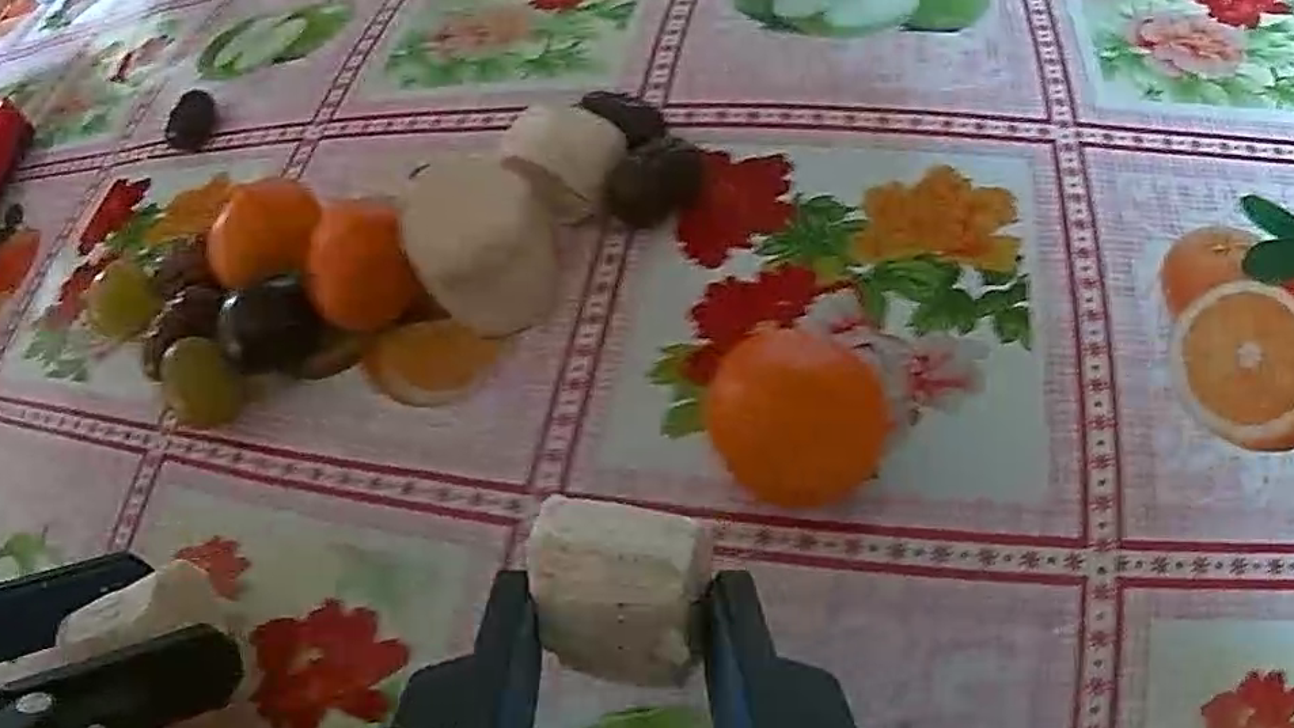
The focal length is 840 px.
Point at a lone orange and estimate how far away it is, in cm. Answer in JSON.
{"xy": [797, 420], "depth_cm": 15.3}
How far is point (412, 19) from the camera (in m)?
0.29
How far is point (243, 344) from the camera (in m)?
0.20
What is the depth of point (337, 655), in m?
0.18
